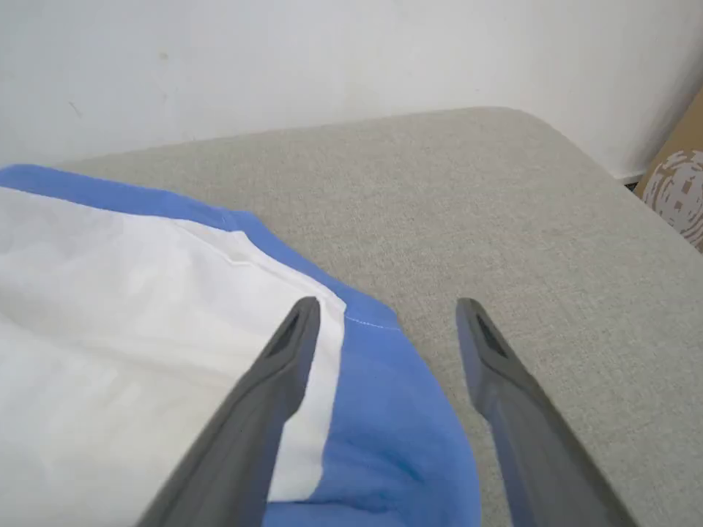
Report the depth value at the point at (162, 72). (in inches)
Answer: I'd say 18.8 in.
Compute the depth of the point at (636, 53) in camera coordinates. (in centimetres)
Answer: The depth is 56.7 cm.
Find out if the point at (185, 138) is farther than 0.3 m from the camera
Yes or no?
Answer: yes
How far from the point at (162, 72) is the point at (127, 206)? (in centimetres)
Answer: Just about 30.6 cm.
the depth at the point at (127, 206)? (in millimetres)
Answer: The depth is 257 mm.
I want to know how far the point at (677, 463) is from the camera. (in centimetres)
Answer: Looks like 15.0 cm.
